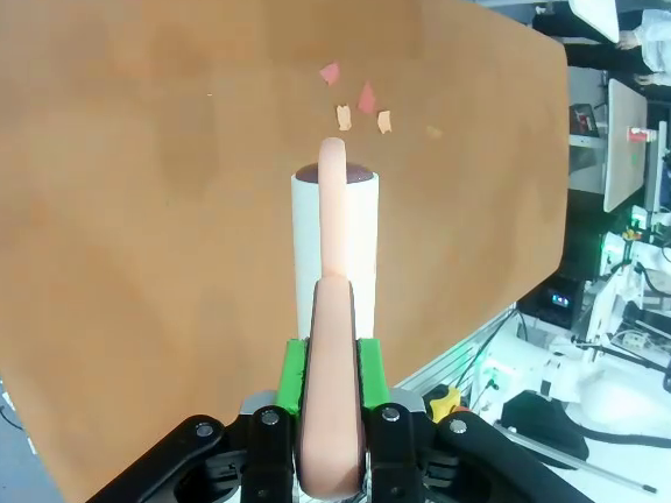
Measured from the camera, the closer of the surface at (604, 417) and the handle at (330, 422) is the handle at (330, 422).
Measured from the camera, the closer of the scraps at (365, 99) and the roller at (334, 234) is the roller.
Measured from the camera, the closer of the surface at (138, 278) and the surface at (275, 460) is the surface at (275, 460).
